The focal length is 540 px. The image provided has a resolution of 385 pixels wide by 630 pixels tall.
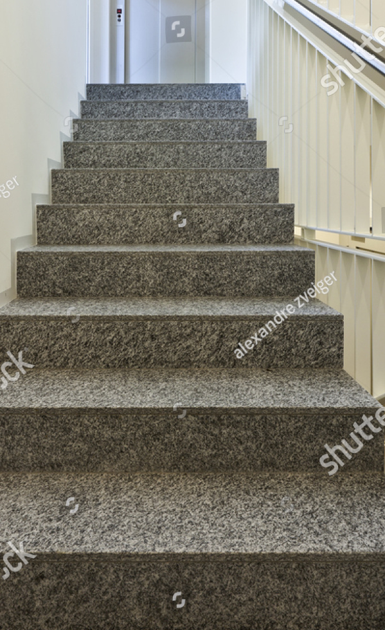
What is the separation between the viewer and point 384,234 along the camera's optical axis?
49.5 inches

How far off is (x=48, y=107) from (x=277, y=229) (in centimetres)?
105

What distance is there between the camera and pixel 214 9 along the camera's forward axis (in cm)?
395

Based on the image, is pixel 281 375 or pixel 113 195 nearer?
pixel 281 375

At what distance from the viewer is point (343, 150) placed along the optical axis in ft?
4.78

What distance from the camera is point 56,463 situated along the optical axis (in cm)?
122

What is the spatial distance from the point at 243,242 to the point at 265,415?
33.7 inches

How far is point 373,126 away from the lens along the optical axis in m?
1.25

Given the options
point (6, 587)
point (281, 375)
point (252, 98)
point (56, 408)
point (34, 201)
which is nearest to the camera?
point (6, 587)

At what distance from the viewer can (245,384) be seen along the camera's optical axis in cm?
134

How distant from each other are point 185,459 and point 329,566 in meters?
0.36

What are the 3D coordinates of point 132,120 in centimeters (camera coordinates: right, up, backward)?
(-29, 92, -243)

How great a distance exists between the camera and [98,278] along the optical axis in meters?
1.65

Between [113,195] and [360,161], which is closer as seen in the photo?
[360,161]

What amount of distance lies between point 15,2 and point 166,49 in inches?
109

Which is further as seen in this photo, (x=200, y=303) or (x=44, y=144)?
(x=44, y=144)

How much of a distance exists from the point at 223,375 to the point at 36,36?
1431 mm

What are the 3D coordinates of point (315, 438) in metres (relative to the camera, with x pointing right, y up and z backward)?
(0.26, -0.26, -1.23)

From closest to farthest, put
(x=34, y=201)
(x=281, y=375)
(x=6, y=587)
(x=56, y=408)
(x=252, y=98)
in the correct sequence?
(x=6, y=587) → (x=56, y=408) → (x=281, y=375) → (x=34, y=201) → (x=252, y=98)

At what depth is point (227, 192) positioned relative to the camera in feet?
6.84

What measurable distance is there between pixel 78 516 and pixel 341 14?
136 cm

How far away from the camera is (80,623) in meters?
1.01

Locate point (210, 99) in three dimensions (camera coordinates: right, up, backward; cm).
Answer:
(10, 120, -285)
